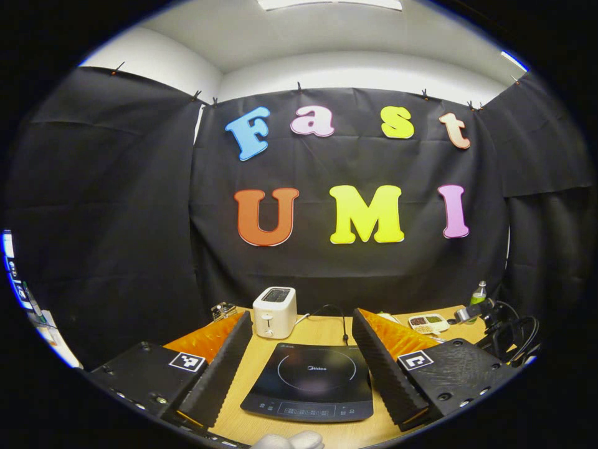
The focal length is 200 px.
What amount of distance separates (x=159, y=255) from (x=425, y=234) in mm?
1196

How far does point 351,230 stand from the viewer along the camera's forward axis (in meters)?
0.861

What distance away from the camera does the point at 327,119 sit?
893 mm

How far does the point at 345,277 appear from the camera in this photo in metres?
0.833

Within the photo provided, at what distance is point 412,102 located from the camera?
0.805 metres

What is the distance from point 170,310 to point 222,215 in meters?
0.589

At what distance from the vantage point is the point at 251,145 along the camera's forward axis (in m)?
0.927

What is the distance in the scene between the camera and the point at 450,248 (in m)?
0.749

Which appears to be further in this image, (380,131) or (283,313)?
(380,131)

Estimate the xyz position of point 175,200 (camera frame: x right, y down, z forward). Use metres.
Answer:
(-0.574, -0.128, 0.796)

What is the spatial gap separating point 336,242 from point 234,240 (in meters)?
0.469

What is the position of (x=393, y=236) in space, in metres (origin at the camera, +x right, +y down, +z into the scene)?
(0.424, 0.061, 0.823)

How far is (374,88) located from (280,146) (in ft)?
2.440

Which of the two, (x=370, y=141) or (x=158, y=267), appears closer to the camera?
(x=158, y=267)

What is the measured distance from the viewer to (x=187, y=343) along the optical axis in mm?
83

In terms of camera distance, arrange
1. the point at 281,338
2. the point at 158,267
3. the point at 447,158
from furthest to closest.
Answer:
the point at 447,158 → the point at 158,267 → the point at 281,338

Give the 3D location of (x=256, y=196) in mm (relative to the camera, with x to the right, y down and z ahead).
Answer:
(-200, -147, 908)

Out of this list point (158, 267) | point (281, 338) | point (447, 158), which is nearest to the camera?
point (281, 338)

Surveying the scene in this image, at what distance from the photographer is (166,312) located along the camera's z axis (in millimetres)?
680

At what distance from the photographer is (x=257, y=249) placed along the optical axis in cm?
89.4

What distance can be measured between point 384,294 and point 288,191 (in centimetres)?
69.9

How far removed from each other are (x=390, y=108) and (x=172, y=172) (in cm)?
118.1
